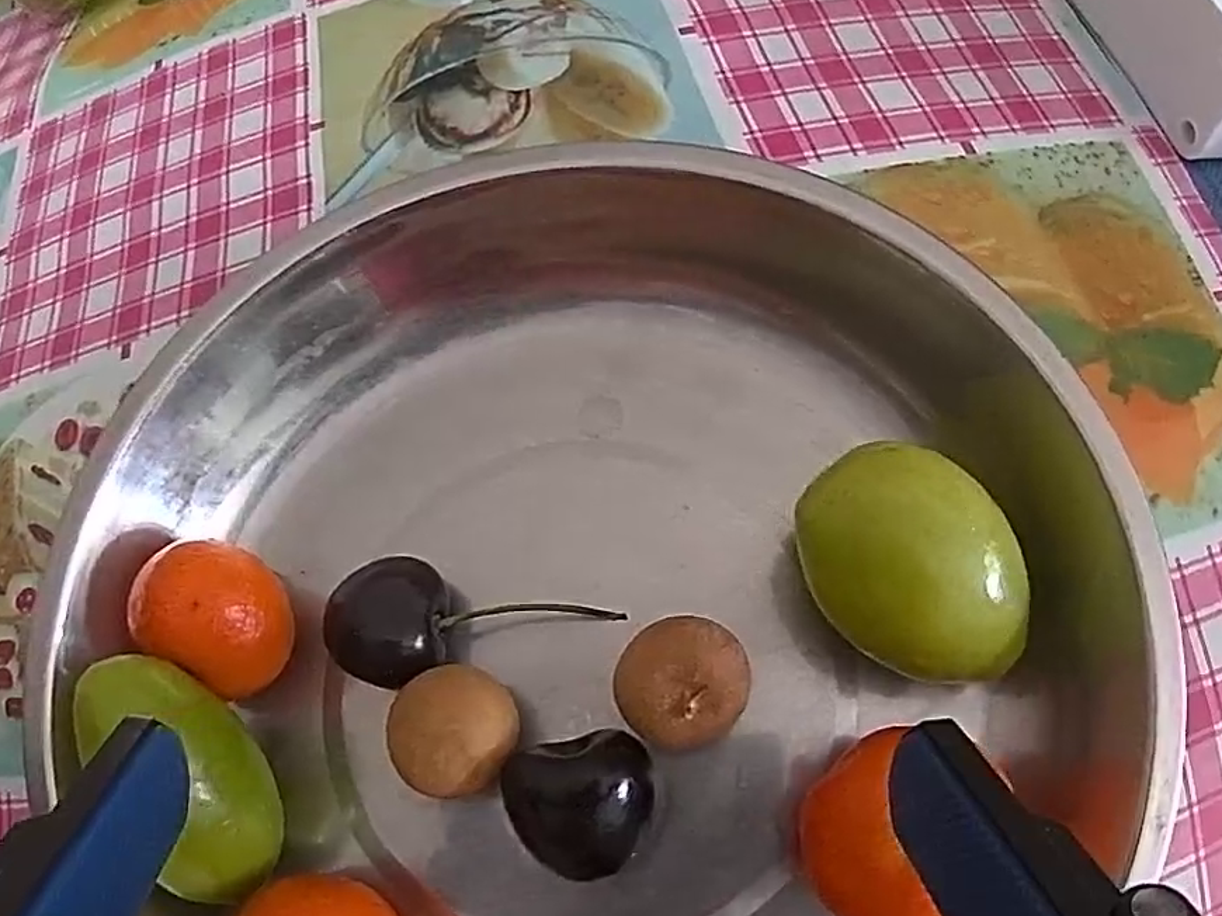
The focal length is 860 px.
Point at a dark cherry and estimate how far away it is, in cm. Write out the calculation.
Location: (579, 802)
Edges: (512, 826), (653, 790)
Apparent size = √((653 − 512)² + (826 − 790)²) = 146 px
Actual size ≈ 2.7 cm
Distance = focal length × actual size ÷ apparent size = 860 × 2.7 ÷ 146 = 15.9 cm
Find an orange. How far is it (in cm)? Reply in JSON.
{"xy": [212, 611], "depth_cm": 16.6}
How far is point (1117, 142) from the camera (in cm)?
20.2
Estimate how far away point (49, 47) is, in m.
0.313
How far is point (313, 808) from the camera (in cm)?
18.1
